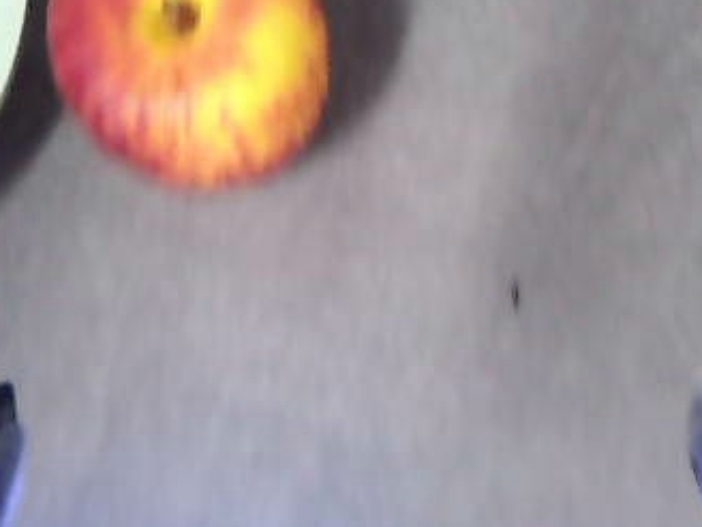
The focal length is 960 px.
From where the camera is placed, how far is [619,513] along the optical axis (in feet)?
0.875

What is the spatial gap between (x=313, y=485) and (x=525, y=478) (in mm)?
60

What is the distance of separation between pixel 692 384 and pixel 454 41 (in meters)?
0.120

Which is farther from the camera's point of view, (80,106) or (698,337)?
(698,337)

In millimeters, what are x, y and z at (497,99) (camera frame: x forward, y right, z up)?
(284, 44, 49)

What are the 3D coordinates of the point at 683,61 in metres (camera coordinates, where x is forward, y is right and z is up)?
(0.276, 0.096, 0.059)

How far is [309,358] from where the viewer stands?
28.5cm

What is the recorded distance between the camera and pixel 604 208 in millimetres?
276

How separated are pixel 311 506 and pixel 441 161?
0.107 m

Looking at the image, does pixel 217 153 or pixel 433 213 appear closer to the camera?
pixel 217 153

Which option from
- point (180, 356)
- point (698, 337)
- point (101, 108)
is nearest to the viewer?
point (101, 108)

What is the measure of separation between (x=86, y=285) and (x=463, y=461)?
12.5 cm

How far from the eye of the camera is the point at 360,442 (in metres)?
0.280

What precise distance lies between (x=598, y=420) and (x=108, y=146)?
0.152 metres

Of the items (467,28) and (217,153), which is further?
(467,28)

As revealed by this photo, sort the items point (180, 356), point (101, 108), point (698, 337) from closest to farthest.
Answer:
point (101, 108)
point (698, 337)
point (180, 356)

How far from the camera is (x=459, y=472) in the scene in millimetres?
275

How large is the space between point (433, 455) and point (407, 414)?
13mm

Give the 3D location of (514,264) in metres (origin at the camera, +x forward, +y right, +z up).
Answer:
(0.278, 0.047, 0.000)

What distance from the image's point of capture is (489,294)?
279mm

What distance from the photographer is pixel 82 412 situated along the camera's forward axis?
29.4cm

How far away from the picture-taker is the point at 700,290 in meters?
0.269

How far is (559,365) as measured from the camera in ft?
0.897
